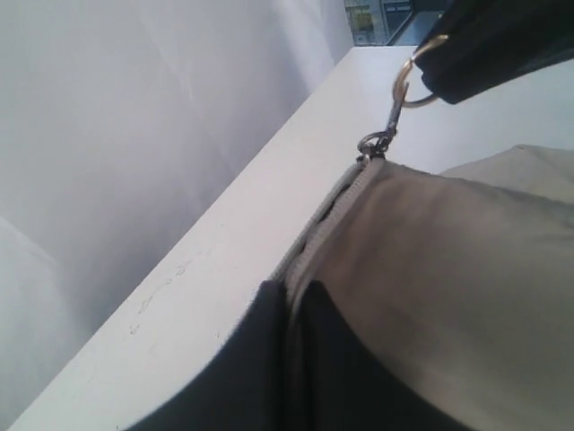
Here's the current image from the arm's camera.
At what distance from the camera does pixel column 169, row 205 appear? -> 50.6 centimetres
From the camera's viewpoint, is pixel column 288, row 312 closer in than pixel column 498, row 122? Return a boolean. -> true
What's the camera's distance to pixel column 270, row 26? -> 55.2 centimetres
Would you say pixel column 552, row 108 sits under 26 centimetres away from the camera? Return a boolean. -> false
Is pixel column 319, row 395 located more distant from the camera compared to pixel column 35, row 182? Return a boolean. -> false
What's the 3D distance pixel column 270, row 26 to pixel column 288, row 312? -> 51.0 centimetres
